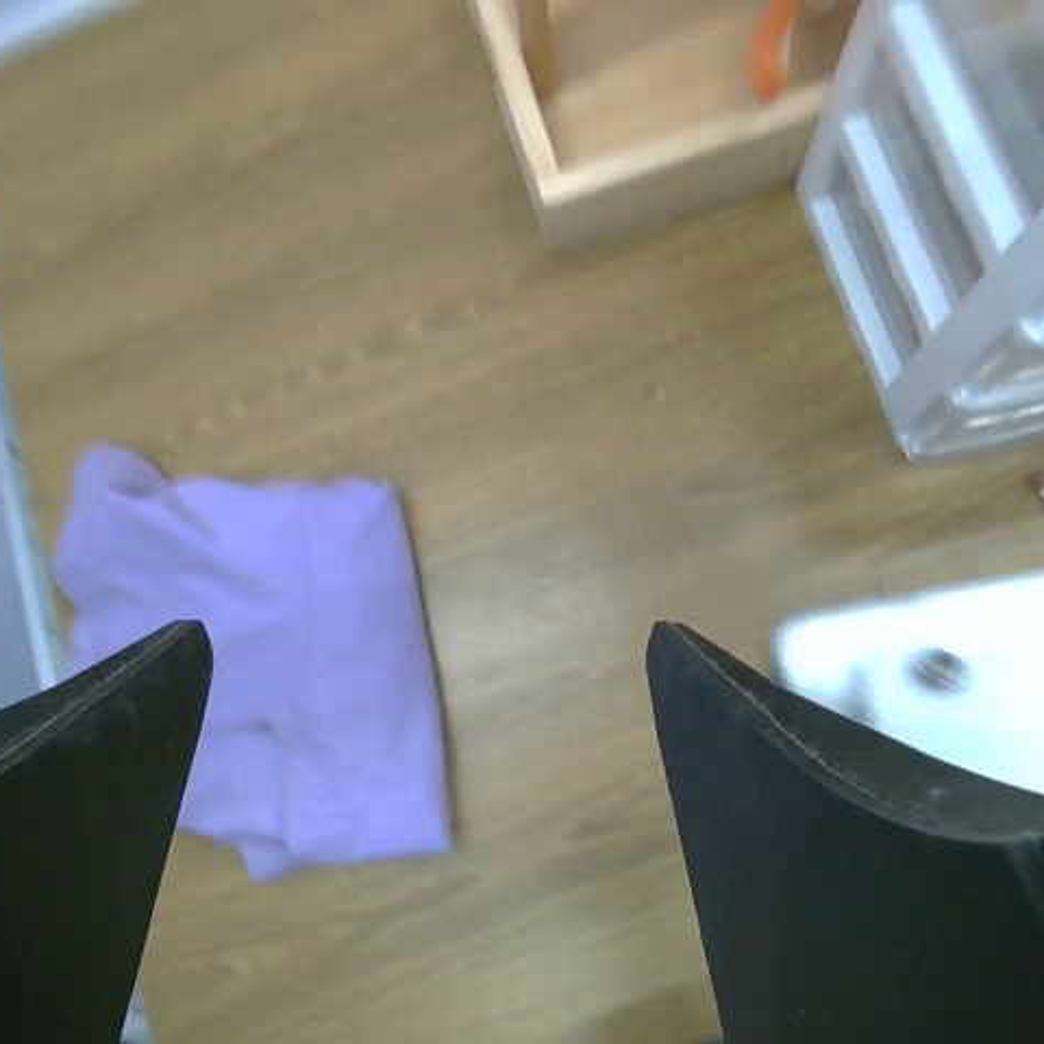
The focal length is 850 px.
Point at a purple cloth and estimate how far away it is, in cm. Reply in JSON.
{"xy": [318, 760], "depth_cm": 41.1}
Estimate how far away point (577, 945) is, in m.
0.408
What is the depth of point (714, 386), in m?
0.449
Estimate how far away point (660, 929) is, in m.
0.403
